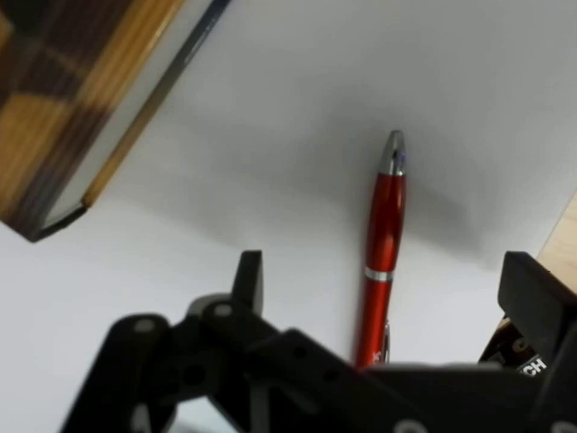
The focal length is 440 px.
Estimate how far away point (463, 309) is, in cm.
18.6
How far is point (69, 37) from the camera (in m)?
0.124
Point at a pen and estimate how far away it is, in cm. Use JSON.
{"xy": [384, 240], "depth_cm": 16.9}
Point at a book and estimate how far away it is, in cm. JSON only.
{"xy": [30, 102], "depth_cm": 13.1}
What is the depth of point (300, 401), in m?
0.082
